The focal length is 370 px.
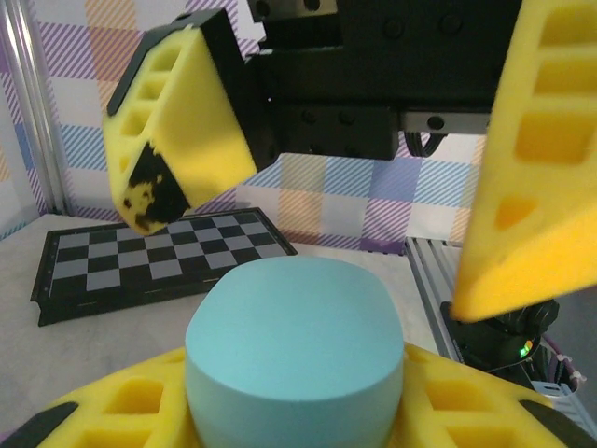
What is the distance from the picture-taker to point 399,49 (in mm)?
112

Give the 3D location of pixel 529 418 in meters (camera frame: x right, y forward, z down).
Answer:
(0.037, 0.056, 0.030)

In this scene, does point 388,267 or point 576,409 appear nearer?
point 576,409

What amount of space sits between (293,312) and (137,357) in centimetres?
42.0

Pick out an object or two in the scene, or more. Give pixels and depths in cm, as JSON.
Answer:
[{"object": "case", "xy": [294, 350], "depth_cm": 6.0}]

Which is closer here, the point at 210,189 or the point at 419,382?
the point at 419,382

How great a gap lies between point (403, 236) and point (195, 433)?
0.729m

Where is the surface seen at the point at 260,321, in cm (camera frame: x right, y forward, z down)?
(-0.6, 6.7, 1.8)

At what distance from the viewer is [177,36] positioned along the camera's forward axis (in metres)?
0.114

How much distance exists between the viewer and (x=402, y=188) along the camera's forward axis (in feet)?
2.315

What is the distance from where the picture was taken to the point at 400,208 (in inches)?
28.48

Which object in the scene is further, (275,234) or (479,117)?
(275,234)

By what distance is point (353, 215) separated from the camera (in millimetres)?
739

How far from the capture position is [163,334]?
0.458 meters

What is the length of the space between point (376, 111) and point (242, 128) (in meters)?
0.049

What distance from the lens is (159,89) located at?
0.111m

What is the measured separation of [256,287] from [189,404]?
0.025m

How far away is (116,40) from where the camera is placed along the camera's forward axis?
2.091 feet
